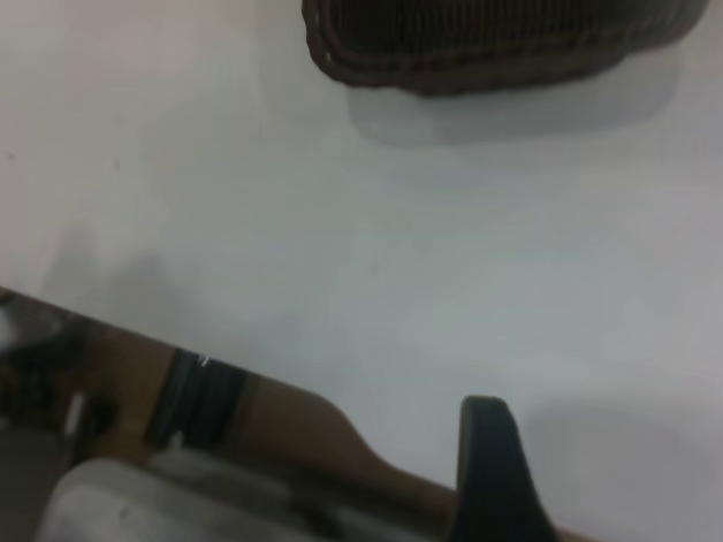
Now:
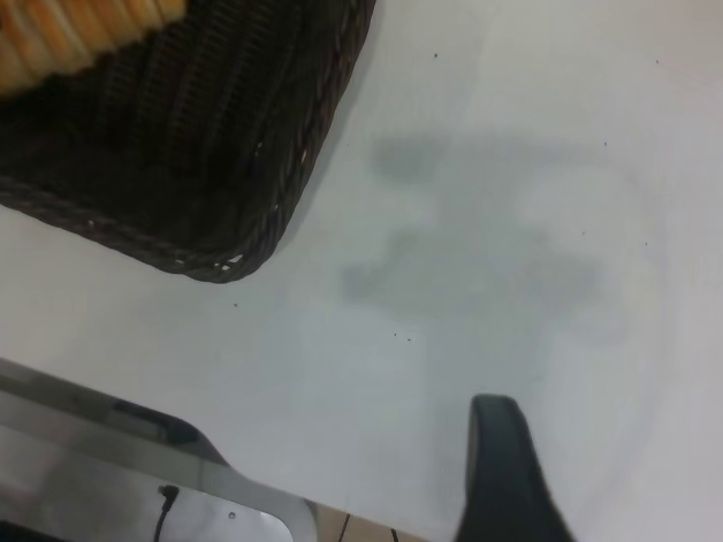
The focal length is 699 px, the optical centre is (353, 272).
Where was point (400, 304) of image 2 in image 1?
[556, 253]
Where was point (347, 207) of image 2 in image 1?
[489, 155]
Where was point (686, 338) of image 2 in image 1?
out of view
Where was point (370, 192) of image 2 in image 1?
[513, 138]
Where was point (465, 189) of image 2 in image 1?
[620, 122]
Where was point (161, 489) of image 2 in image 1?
out of view
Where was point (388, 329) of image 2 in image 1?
[545, 282]
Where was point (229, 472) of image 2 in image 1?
out of view
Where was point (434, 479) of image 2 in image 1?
[621, 465]
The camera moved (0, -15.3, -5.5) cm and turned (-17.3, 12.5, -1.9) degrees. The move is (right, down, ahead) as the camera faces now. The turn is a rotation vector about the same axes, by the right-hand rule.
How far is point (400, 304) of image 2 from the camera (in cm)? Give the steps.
Match in image 1: (556, 253)
Lens distortion: small
Corrected for the turn = (556, 253) rotated by (17.3, -12.5, 1.9) degrees = (408, 42)
Shift in y = 42 - 304 = -262 px
Pixels from centre = 42 - 272 = -230 px
Depth = (focal length * move down - pixels from centre * move ahead) / shift = (699 * (-15.3) - (-230) * (-5.5)) / (-262) = (-10694.7 - 1265) / (-262) = -11959.7 / (-262) = 45.6 cm
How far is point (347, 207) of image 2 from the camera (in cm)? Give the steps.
Match in image 1: (489, 155)
Lens distortion: small
Corrected for the turn = (489, 155) rotated by (17.3, -12.5, 1.9) degrees = (347, -74)
Shift in y = -74 - 207 = -281 px
Pixels from centre = -74 - 272 = -346 px
Depth = (focal length * move down - pixels from centre * move ahead) / shift = (699 * (-15.3) - (-346) * (-5.5)) / (-281) = (-10694.7 - 1903) / (-281) = -12597.7 / (-281) = 44.8 cm
